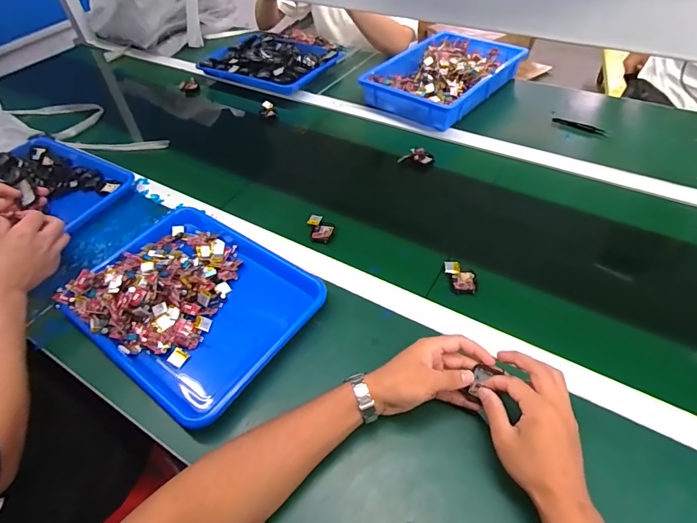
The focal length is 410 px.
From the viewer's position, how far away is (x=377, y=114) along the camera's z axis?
91.5 cm

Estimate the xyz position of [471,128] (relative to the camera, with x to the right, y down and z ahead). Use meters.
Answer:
(0.299, -0.322, 1.001)

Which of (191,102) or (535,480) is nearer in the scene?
(535,480)

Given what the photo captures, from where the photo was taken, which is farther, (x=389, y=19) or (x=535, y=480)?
(x=389, y=19)

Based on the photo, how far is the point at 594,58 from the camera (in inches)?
82.92

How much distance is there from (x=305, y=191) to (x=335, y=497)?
3.410 feet

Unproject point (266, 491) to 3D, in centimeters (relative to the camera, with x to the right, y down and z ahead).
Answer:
(-7.9, 22.1, 39.6)

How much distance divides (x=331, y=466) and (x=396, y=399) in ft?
0.33

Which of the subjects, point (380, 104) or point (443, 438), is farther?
point (380, 104)

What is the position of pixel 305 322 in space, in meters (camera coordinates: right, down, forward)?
(-0.057, 0.081, 0.547)

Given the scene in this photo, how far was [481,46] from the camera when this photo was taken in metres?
1.03

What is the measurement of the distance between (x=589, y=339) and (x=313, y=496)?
39.4 cm

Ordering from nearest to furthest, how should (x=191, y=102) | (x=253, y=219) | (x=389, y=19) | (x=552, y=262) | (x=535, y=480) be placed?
(x=535, y=480), (x=253, y=219), (x=552, y=262), (x=389, y=19), (x=191, y=102)

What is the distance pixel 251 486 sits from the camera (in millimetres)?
389

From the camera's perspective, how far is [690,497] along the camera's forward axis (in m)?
0.41

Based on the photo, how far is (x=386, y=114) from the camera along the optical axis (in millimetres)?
896

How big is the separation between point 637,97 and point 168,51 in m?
1.24

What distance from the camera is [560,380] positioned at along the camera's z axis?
418mm

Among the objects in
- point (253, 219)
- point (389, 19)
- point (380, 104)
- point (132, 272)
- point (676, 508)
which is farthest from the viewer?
point (389, 19)

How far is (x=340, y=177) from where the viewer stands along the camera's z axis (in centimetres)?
134.4

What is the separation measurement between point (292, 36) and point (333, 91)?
0.21m

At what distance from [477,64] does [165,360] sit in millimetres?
932

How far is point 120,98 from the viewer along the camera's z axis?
4.605 feet
